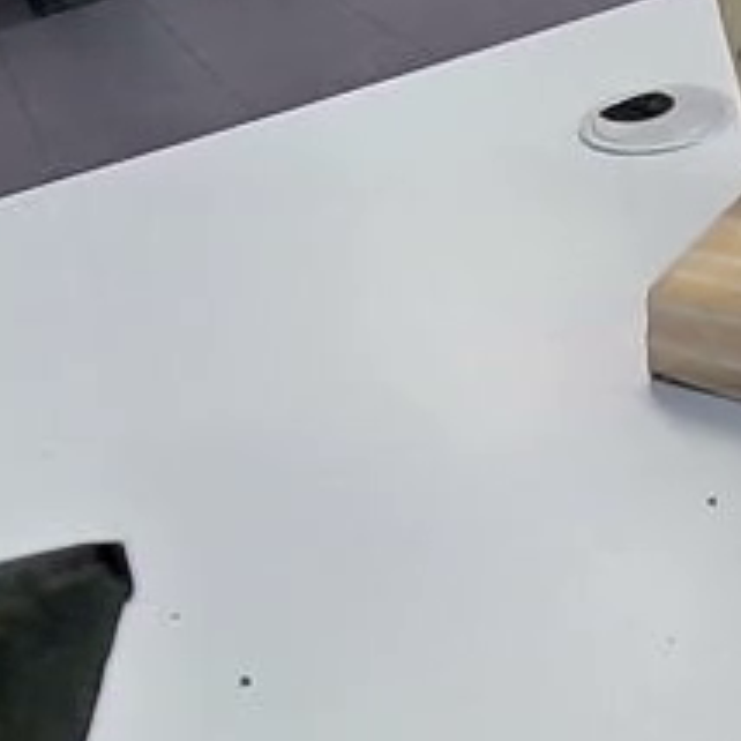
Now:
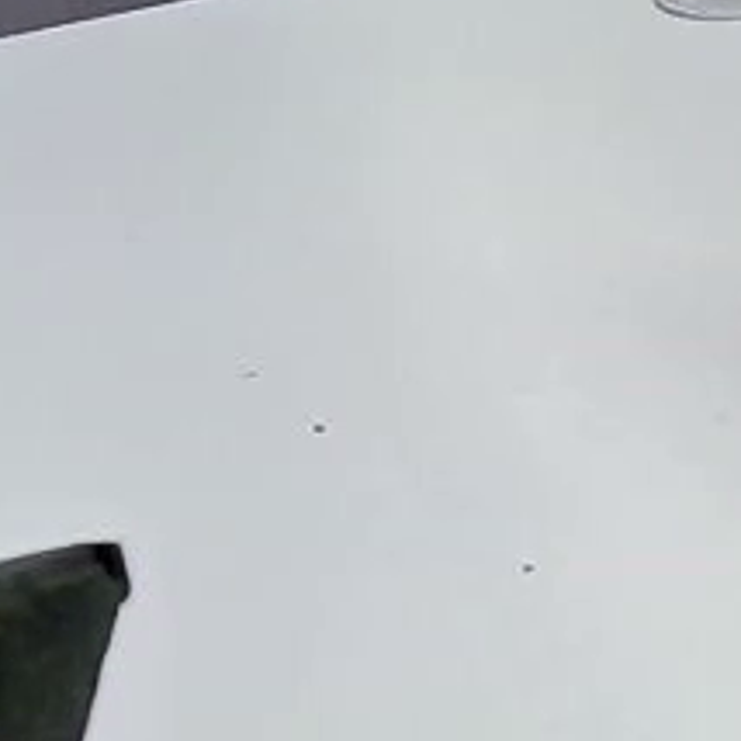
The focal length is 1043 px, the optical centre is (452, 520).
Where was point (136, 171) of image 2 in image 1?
[57, 372]
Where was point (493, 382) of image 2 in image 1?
[432, 614]
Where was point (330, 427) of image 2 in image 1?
[259, 683]
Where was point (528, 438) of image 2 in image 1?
[471, 684]
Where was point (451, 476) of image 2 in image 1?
[390, 740]
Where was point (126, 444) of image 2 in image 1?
hidden
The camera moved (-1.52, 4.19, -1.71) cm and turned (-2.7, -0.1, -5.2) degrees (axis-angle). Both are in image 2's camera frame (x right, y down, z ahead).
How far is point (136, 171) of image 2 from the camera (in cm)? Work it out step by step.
In image 1: (57, 372)
Lens distortion: small
With the camera's turn undone = (57, 372) rotated by (2.7, 0.1, 5.2) degrees = (73, 286)
Disparity in y = 286 - 171 = 115 px
Pixels from centre = 286 - 520 = -234 px
Depth = (focal length × move down - pixels from centre × move ahead) / disparity = (1043 × 4.19 - (-234) × (-1.71)) / 115 = (4370.17 - 400.14) / 115 = 3970.03 / 115 = 34.5 cm
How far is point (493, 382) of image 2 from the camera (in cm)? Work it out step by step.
In image 1: (432, 614)
Lens distortion: small
With the camera's turn undone = (432, 614) rotated by (2.7, 0.1, 5.2) degrees = (428, 563)
Disparity in y = 563 - 382 = 181 px
Pixels from centre = 563 - 520 = 43 px
Depth = (focal length × move down - pixels from centre × move ahead) / disparity = (1043 × 4.19 - 43 × (-1.71)) / 181 = (4370.17 - (-73.53)) / 181 = 4443.7 / 181 = 24.6 cm
